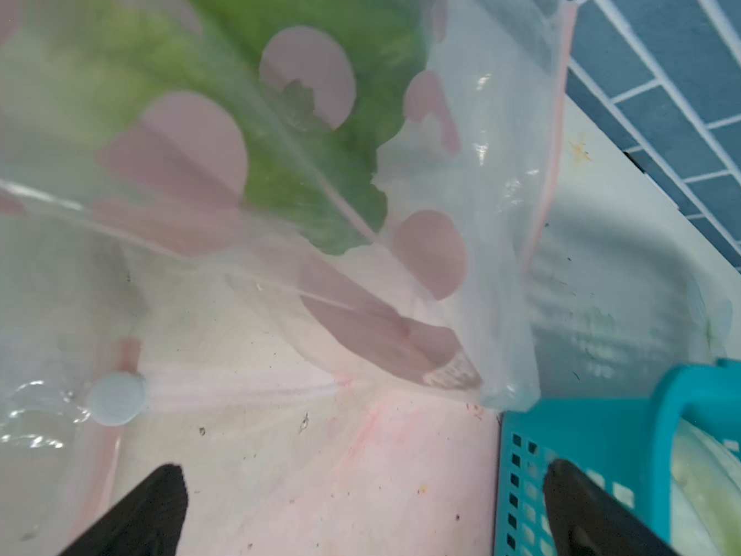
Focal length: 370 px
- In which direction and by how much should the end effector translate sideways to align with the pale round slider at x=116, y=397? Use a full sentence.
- To line the gripper up with the pale round slider at x=116, y=397, it needs to move 0.096 m left.
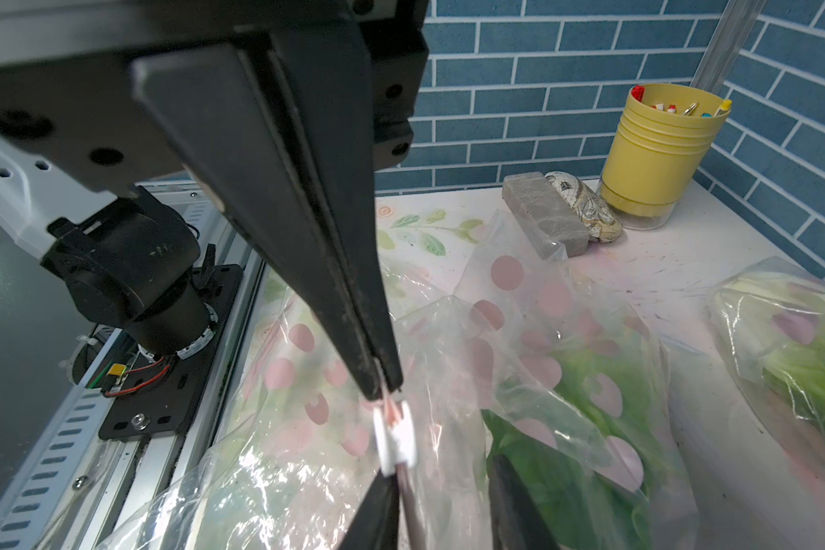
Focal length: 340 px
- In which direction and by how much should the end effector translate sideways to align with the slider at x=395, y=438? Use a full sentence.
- To line the gripper up with the slider at x=395, y=438, it needs to move 0.012 m left.
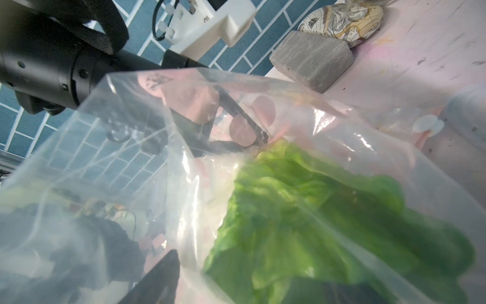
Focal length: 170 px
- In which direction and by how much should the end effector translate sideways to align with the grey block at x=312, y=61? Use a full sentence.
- To line the gripper up with the grey block at x=312, y=61, it needs to move 0.098 m right.
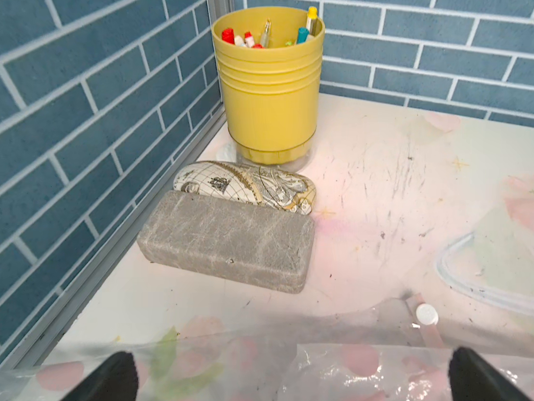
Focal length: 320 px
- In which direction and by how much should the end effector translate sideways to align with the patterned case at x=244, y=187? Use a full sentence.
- To line the gripper up with the patterned case at x=244, y=187, it needs to move 0.049 m left.
